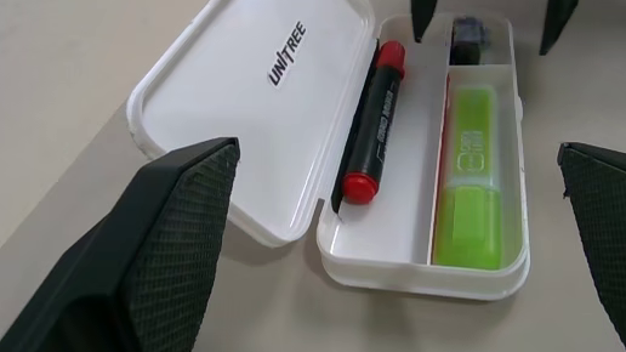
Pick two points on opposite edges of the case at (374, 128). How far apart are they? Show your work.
True size ≈ 15.8 cm
Endpoints: (179, 36), (524, 199)
Size in pixels = √((524 − 179)² + (199 − 36)²) = 382 px
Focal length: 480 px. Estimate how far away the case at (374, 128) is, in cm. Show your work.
Distance from the camera = focal length × true size / size in pixels = 480 × 15.8 / 382 = 19.9 cm
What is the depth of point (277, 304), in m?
0.197
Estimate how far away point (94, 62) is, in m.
0.369
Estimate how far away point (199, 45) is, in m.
0.196
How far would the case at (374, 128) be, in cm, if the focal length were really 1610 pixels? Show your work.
Distance from the camera = focal length × true size / size in pixels = 1610 × 15.8 / 382 = 66.6 cm
